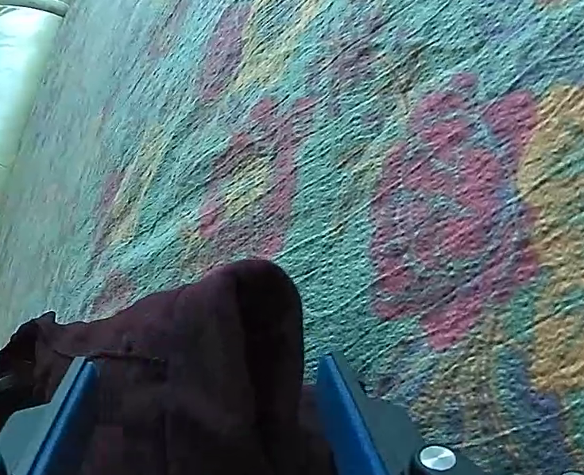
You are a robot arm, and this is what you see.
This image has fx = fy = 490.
the surface at <1, 224> camera range: 1035 millimeters
the surface at <473, 310> camera range: 108 millimeters
the surface at <554, 333> camera range: 89 millimeters
the surface at <35, 83> camera range: 1241 millimeters
the surface at <458, 33> camera range: 132 millimeters
the surface at <120, 188> camera range: 351 millimeters
